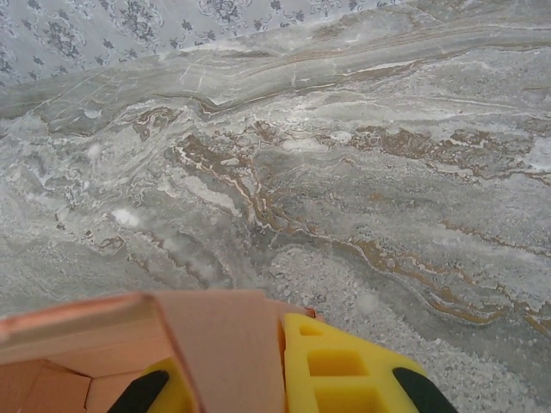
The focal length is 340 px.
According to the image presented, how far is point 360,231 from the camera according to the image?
218mm

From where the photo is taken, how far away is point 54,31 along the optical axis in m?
0.43

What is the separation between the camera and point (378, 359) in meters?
0.07

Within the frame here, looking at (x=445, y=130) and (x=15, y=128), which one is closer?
(x=445, y=130)

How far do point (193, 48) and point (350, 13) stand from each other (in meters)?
0.19

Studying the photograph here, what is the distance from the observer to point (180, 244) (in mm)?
246

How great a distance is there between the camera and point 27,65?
47.7cm

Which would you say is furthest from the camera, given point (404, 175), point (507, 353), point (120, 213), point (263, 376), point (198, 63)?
point (198, 63)

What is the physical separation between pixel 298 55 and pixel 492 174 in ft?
0.73

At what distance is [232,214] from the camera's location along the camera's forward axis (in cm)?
25.1

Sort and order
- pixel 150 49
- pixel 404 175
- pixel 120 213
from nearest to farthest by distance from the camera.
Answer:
pixel 404 175 < pixel 120 213 < pixel 150 49

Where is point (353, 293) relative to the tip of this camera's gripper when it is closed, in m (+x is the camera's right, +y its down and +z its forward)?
(0.044, 0.015, 0.103)

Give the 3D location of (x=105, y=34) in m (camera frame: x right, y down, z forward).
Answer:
(-0.224, -0.225, 0.435)

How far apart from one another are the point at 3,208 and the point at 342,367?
0.38 metres

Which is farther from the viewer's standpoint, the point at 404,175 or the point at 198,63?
the point at 198,63

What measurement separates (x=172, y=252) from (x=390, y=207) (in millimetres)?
156

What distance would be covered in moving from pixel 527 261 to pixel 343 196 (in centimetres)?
11.2

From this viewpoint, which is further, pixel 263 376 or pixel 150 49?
pixel 150 49

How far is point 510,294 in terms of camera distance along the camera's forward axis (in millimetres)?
176

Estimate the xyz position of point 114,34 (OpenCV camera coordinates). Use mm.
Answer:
(-212, -224, 434)

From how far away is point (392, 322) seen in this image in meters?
0.18

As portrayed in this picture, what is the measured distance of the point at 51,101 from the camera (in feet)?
1.39

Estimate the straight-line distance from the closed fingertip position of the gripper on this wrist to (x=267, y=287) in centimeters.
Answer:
11.9

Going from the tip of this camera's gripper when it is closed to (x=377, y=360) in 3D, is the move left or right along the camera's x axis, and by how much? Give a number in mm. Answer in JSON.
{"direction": "right", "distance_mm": 19}

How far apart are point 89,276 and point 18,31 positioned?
1.290ft

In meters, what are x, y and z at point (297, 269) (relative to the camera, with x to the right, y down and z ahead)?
(0.013, 0.040, 0.214)

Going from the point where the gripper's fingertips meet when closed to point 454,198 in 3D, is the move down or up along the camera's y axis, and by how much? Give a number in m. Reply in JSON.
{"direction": "up", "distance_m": 0.041}
